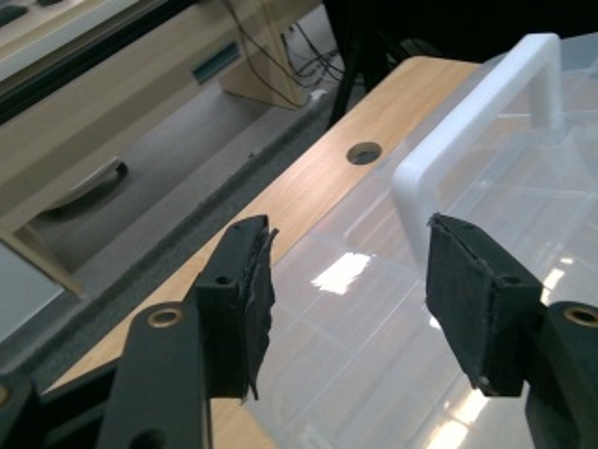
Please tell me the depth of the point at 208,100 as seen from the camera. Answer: Measured from the camera, the point at 208,100 is 2.15 m away.
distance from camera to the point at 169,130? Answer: The depth at the point at 169,130 is 2.06 m.
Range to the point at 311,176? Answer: From the look of it, the point at 311,176 is 0.56 m from the camera.
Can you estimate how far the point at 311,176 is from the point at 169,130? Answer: The estimated distance from the point at 311,176 to the point at 169,130 is 1.69 m.
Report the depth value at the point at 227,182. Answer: The depth of the point at 227,182 is 1.63 m.
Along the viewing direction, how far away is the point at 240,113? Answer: The point at 240,113 sits 1.95 m from the camera.
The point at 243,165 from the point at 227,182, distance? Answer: The direct distance between the point at 243,165 and the point at 227,182 works out to 0.10 m.
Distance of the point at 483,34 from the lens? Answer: From the viewpoint of this photo, the point at 483,34 is 1.11 m away.
